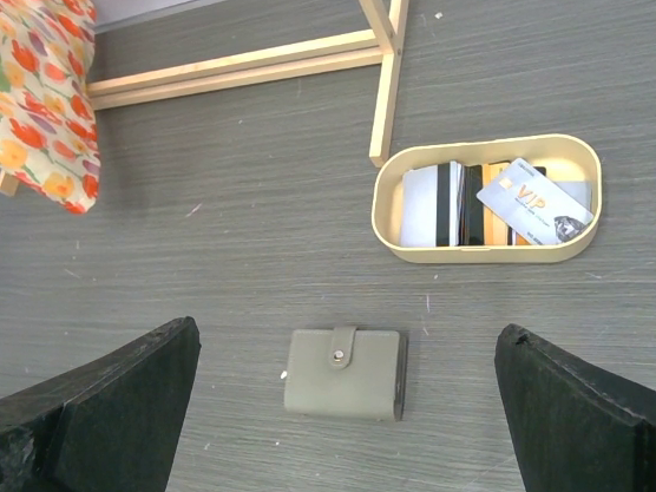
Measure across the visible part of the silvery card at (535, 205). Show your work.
Real size: about 5.1 cm
Edge pixels: (516, 230), (553, 183)
Size in the image = sqrt((553 - 516)^2 + (230 - 183)^2) = 60 px
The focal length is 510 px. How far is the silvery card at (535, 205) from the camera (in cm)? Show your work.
Depth = focal length * real size / size in the image = 510 * 5.1 / 60 = 43.4 cm
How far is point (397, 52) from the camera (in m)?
0.547
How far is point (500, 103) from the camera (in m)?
0.492
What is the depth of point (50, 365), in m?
0.618
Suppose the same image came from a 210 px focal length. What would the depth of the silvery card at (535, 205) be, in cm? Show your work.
Depth = focal length * real size / size in the image = 210 * 5.1 / 60 = 17.9 cm
